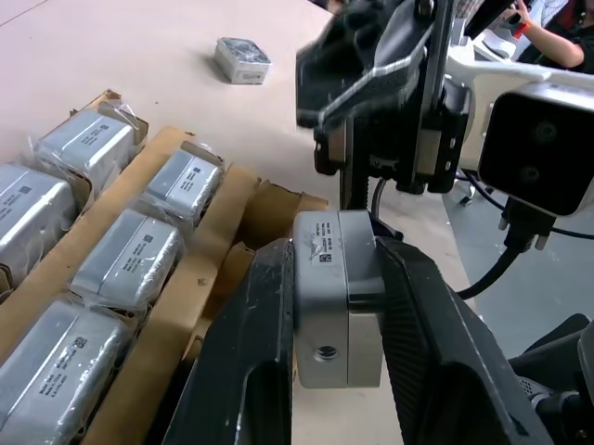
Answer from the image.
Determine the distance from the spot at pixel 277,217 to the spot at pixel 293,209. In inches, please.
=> ~0.4 inches
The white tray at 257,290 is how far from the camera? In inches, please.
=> I can't tell, because I don't see any white tray.
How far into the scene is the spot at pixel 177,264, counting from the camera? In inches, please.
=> 6.2 inches from the camera.
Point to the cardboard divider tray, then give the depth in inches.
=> 200,277, 6.1 inches
